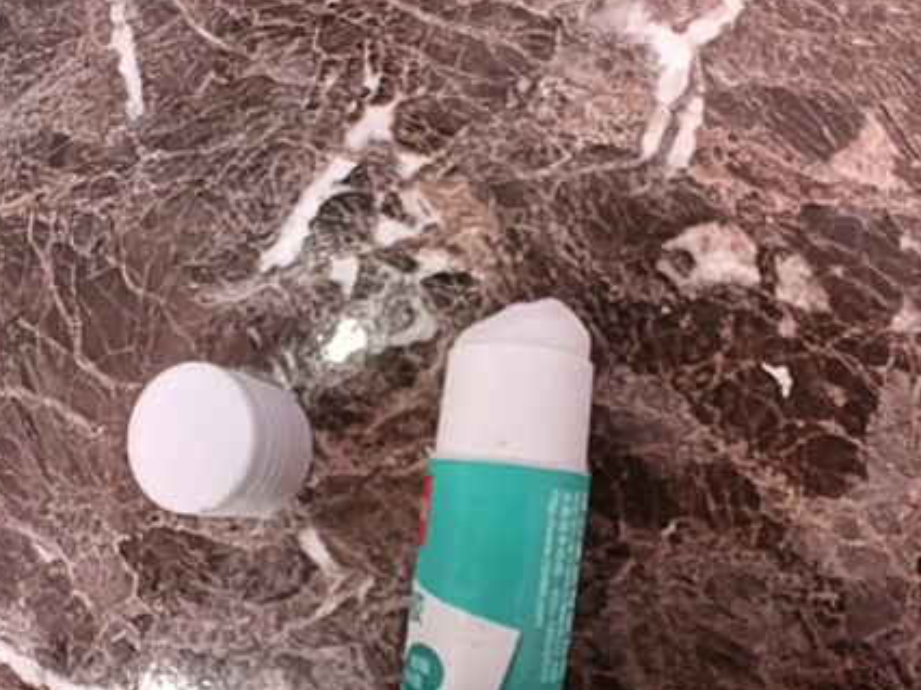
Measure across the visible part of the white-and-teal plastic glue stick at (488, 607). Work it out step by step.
Actual size ~ 2.1 cm
Opposite edges: (414, 598), (571, 619)
Size in pixels = sqrt((571 - 414)**2 + (619 - 598)**2) = 158 px
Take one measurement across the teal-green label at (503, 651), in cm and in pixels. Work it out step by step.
Actual size ~ 2.2 cm
Opposite edges: (407, 639), (568, 660)
Size in pixels = sqrt((568 - 407)**2 + (660 - 639)**2) = 162 px
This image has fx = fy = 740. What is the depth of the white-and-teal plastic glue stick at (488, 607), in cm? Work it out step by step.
Depth = focal length * actual size / size in pixels = 740 * 2.1 / 158 = 9.8 cm
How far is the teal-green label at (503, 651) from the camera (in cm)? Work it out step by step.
Depth = focal length * actual size / size in pixels = 740 * 2.2 / 162 = 10.0 cm
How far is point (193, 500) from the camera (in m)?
0.106
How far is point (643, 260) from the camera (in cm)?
11.7
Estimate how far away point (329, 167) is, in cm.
13.3
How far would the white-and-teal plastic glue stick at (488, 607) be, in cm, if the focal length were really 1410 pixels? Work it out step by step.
Depth = focal length * actual size / size in pixels = 1410 * 2.1 / 158 = 18.7 cm
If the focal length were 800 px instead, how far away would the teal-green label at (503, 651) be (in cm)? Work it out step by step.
Depth = focal length * actual size / size in pixels = 800 * 2.2 / 162 = 10.9 cm
